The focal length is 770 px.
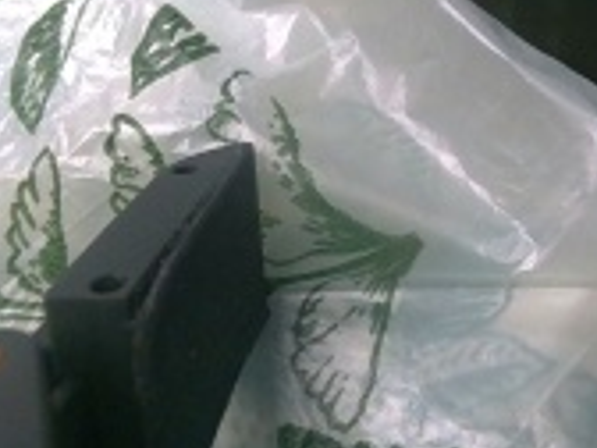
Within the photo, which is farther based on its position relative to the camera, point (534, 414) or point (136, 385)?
point (534, 414)

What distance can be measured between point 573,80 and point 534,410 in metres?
0.042

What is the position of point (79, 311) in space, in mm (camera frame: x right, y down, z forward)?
(-17, 7, 66)

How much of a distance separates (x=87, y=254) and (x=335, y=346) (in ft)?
0.104

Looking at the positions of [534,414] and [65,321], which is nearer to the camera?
[65,321]

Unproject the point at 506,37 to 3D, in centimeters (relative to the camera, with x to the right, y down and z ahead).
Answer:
(2.8, -2.5, 9.8)

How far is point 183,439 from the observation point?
0.073m

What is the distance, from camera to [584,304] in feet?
0.325

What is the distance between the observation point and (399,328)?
4.01 inches

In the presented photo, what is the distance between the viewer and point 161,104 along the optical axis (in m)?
0.101

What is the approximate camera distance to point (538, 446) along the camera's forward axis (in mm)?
93

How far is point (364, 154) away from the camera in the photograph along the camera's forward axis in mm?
101

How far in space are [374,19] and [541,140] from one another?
1.04 inches

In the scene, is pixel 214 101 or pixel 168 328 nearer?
pixel 168 328

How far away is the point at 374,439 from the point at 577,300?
3.2 cm

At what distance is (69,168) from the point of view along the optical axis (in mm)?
106

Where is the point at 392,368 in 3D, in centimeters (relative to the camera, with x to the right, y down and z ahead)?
(1.2, 1.8, 10.0)

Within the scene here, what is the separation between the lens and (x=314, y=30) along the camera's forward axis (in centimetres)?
9.9

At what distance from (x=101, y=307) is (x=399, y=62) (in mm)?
49

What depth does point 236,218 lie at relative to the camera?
3.32 inches

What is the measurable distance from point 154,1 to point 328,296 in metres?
0.051
